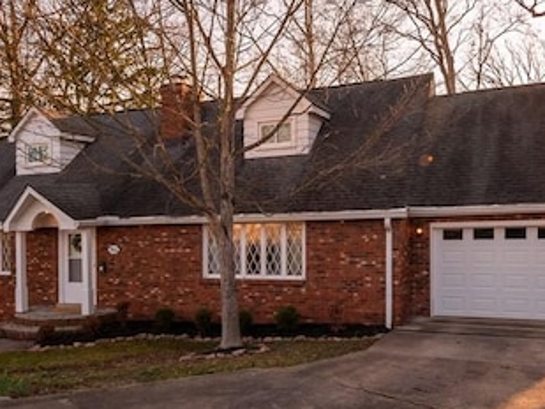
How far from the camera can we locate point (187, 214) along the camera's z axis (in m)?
14.4

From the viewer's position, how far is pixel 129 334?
14.8 m

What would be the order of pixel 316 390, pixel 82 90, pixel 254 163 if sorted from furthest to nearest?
pixel 254 163, pixel 82 90, pixel 316 390

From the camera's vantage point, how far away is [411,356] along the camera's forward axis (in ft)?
31.2

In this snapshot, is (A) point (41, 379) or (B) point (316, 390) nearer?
(B) point (316, 390)

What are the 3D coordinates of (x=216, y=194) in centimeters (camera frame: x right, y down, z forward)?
(-126, -23, 1311)

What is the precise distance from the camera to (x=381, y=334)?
11879 mm

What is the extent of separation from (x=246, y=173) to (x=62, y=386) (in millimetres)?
7921

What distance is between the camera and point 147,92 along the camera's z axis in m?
10.8

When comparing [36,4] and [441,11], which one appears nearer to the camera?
[36,4]

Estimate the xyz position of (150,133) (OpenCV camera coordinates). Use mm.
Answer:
(-3809, -2264, 18264)

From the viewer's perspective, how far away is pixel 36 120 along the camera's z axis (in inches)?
711

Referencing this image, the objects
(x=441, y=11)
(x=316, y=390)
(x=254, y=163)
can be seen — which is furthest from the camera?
(x=441, y=11)

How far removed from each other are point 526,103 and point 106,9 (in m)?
10.3

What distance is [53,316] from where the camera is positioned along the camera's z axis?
1479 cm

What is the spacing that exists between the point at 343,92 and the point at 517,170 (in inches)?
239

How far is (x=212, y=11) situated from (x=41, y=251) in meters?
9.22

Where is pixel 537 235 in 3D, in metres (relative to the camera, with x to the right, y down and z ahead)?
(5.59, 0.65, 11.74)

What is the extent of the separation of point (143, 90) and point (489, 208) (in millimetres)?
7360

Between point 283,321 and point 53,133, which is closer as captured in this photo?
point 283,321

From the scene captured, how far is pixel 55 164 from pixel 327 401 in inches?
534

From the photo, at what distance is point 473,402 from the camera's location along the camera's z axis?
6941 mm

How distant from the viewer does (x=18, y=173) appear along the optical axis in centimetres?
1867
